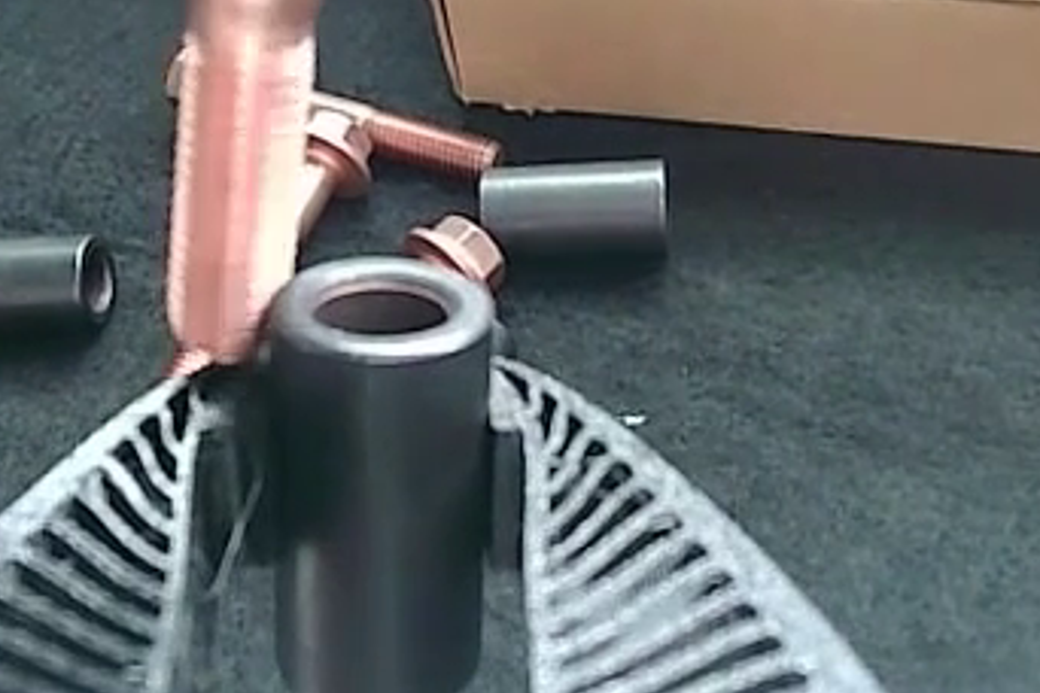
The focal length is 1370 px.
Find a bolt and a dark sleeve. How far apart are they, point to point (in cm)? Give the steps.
Bolt: pixel (263, 31), depth ≈ 11.1 cm
Dark sleeve: pixel (378, 503), depth ≈ 11.7 cm
Gap in the image plane ≈ 4.1 cm
Depth gap = 11.7 - 11.1 = 0.6 cm
Straight-line distance = √(gap in the image plane² + depth gap²) = √(4.1² + 0.6²) = 4.1 cm
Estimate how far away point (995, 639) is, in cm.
20.5
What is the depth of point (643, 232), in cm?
25.6
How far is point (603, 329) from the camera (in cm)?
25.4
